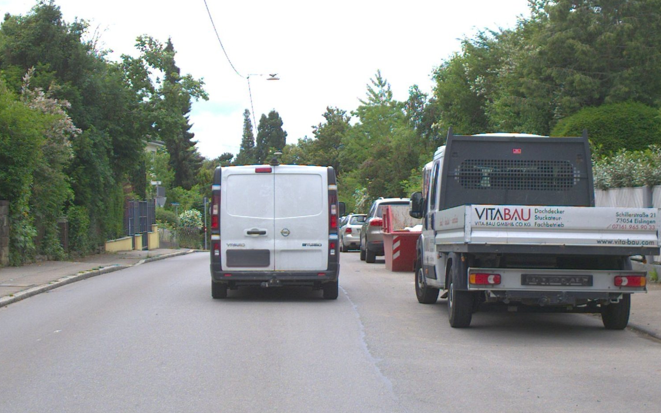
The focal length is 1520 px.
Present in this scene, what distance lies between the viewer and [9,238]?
32.0 meters

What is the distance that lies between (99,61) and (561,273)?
30172 mm

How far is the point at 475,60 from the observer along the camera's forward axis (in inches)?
1665

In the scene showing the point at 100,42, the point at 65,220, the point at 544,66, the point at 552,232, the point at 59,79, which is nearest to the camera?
the point at 552,232

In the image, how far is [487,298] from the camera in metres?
17.2

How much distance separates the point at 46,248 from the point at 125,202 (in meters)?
16.5

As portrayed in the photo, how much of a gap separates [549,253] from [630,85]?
55.1 ft

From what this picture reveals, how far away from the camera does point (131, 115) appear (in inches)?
1879

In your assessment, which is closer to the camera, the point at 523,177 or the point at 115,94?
the point at 523,177

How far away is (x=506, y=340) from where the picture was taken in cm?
1578

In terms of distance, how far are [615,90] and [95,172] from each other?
16610 mm

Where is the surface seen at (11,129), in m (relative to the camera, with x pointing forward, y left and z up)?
(31.97, 6.75, 1.62)

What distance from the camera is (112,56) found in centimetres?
4651

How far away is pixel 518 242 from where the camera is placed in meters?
15.9

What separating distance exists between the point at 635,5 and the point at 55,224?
1478cm

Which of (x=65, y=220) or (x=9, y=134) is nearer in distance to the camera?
(x=9, y=134)

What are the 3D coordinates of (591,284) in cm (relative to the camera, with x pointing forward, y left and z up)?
(1628, -279, -83)

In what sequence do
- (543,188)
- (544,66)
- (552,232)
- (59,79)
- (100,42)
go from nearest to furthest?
(552,232) < (543,188) < (544,66) < (59,79) < (100,42)

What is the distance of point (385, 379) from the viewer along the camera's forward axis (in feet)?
39.9

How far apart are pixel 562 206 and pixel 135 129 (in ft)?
109

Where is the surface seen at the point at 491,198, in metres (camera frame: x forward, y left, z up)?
(19.27, -2.05, 0.11)

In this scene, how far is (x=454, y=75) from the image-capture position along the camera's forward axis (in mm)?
44509

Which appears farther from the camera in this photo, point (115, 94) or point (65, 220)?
point (115, 94)
